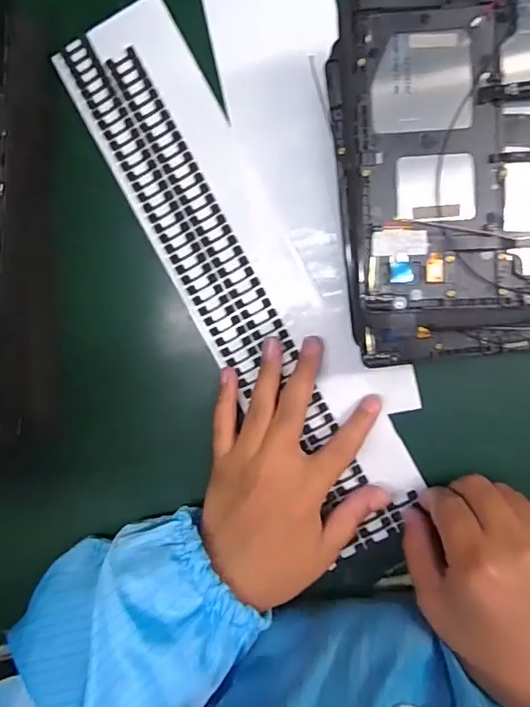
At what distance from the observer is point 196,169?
30.4cm

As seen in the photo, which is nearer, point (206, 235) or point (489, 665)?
point (489, 665)

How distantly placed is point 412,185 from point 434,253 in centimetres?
3.1

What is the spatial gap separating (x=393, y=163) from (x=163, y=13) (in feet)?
0.604

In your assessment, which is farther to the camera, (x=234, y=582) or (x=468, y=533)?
(x=234, y=582)

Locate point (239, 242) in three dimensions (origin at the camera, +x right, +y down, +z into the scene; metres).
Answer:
(-0.015, -0.066, 0.303)

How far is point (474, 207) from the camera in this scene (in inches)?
8.46

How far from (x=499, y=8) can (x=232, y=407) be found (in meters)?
0.228

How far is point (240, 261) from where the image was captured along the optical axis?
30.4 centimetres

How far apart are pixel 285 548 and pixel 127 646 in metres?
0.087

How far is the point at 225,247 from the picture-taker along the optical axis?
1.001 feet

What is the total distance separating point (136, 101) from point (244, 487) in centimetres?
23.2

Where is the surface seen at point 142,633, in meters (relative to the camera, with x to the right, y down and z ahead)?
(-0.058, 0.133, 0.255)

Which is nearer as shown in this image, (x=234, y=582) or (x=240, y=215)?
(x=234, y=582)

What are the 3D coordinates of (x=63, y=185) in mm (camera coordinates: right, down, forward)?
(-121, -102, 311)

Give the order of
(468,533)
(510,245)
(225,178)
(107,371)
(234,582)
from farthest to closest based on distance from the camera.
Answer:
(107,371) > (225,178) > (234,582) > (468,533) > (510,245)

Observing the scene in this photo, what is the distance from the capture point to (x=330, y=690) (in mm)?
228

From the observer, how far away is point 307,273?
301mm

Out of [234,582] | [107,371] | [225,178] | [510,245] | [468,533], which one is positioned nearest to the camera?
[510,245]

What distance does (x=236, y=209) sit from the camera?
11.88 inches

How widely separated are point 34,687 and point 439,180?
12.00 inches

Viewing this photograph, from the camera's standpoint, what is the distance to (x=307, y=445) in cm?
30.7

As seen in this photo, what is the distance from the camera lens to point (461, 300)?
217 millimetres
